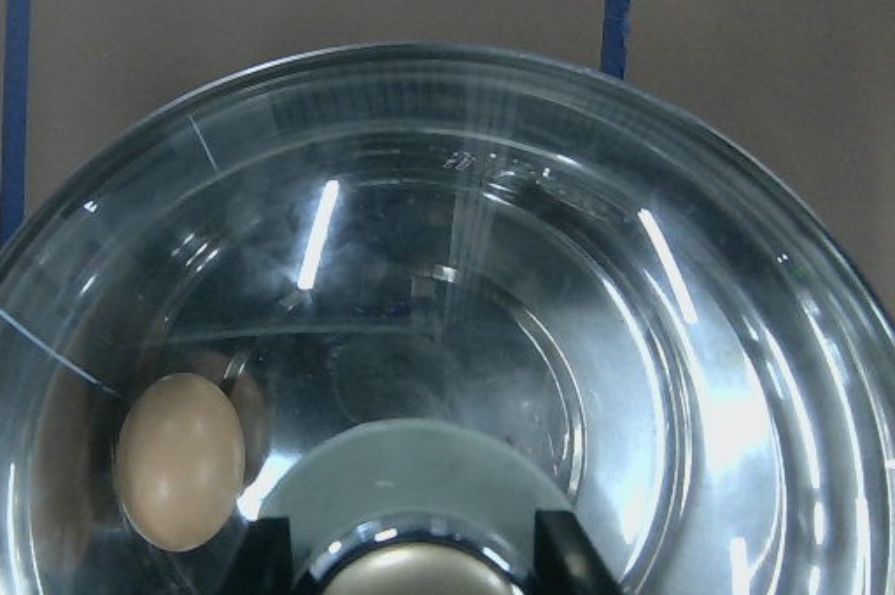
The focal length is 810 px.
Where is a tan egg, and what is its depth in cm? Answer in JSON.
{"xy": [181, 448], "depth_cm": 26.1}
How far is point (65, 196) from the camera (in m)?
0.205
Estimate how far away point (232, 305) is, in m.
0.278
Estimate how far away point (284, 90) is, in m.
0.209
